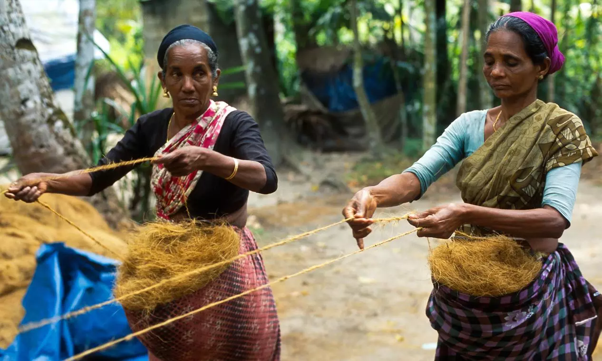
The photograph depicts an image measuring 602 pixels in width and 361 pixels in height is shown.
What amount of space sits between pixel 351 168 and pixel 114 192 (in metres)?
5.46

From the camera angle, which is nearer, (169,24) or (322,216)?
(322,216)

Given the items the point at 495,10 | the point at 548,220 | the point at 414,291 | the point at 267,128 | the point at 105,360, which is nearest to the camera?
the point at 548,220

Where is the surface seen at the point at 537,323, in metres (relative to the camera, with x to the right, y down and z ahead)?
(0.86, 0.52, 2.08)

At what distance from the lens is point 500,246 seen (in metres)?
2.07

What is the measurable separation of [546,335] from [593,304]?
0.25m

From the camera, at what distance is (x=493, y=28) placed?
6.81 ft

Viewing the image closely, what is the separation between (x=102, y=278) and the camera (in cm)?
371

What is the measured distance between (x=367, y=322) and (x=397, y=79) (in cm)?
720

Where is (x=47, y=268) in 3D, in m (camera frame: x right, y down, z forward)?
(-1.60, 0.55, 3.59)

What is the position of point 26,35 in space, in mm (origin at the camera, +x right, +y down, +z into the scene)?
(-2035, -1073, 4227)

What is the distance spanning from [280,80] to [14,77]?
9.02 meters

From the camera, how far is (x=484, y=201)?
2105 millimetres

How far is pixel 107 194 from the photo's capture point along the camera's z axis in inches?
192

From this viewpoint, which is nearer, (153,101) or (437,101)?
(153,101)

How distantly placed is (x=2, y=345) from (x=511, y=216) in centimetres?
299

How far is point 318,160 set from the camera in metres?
10.6

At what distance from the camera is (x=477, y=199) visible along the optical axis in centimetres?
214

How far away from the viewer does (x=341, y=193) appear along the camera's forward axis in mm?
8461

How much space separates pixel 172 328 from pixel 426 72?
7.24 m

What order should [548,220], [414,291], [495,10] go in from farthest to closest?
[495,10] → [414,291] → [548,220]

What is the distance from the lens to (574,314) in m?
2.22

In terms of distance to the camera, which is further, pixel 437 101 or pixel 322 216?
pixel 437 101
